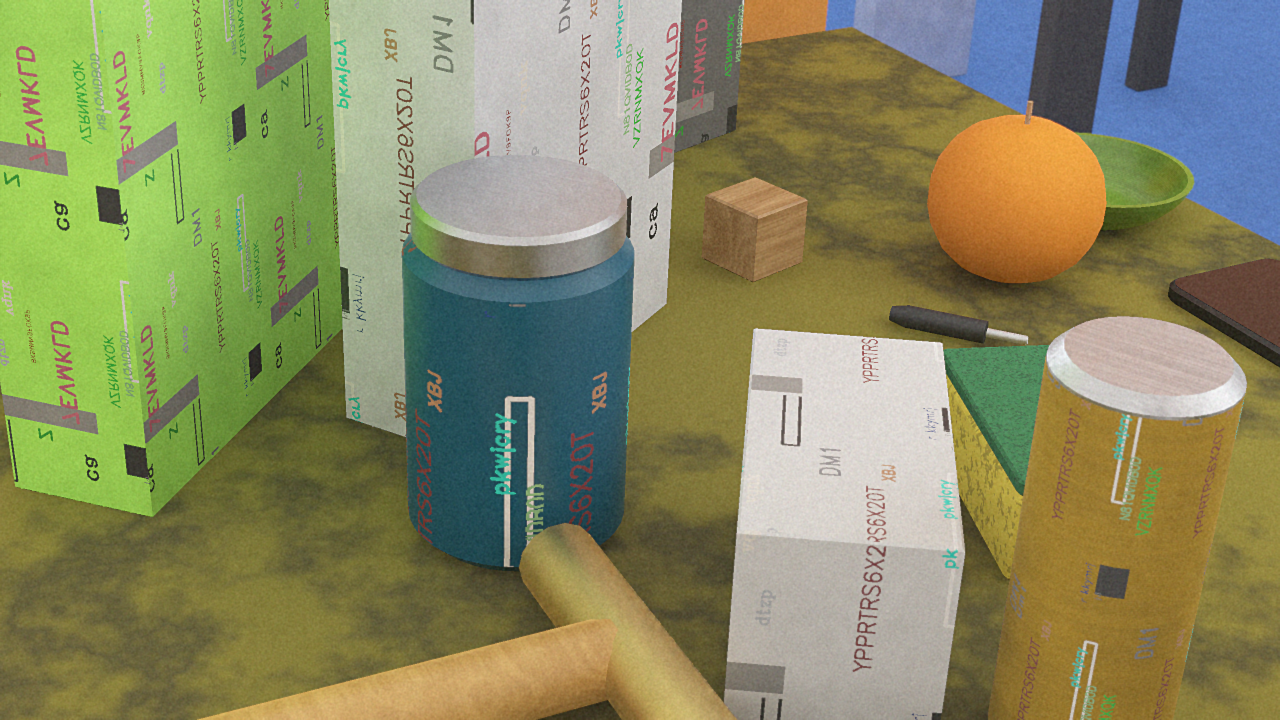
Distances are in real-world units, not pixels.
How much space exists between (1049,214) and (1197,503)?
322 millimetres

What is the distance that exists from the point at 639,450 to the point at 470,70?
0.543 ft

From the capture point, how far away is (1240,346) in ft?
2.631

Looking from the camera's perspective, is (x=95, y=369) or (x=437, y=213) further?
(x=95, y=369)

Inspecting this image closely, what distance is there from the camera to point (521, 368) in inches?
23.24

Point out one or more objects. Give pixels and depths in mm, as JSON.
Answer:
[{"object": "plug", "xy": [950, 325], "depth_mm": 793}, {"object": "can", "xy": [1116, 521], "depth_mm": 499}]

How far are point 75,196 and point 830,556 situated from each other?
0.270 meters

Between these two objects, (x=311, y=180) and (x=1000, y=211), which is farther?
(x=1000, y=211)

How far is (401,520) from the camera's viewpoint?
0.659 metres

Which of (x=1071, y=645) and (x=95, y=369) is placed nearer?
(x=1071, y=645)

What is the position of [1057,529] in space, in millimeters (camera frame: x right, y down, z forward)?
(114, 46, 511)

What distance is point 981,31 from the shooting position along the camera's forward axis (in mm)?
4136

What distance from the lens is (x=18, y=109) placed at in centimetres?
59.2

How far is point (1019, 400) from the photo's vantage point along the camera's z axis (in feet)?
2.195

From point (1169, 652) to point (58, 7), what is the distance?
380 millimetres

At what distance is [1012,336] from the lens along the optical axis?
788mm

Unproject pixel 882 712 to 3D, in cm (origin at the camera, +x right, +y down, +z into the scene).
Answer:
(7.2, 10.4, 55.2)

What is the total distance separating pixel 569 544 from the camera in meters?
0.604
